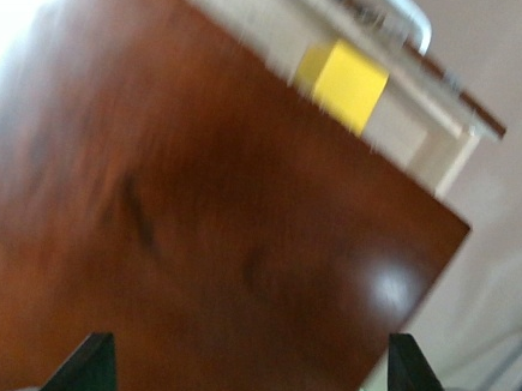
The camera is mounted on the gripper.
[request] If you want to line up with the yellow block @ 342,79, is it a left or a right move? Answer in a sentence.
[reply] Aligning the TCP with the yellow block @ 342,79 requires a shift to the right.
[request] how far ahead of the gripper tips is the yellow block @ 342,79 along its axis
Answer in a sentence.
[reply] Depth-wise, along the approach, the yellow block @ 342,79 lies in front of the fingers by 0.183 metres.
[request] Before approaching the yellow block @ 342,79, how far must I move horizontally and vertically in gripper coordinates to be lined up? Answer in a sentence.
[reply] To center the yellow block @ 342,79 on the tool axis, the gripper moves 0.055 metres to the right and 0.112 metres up.
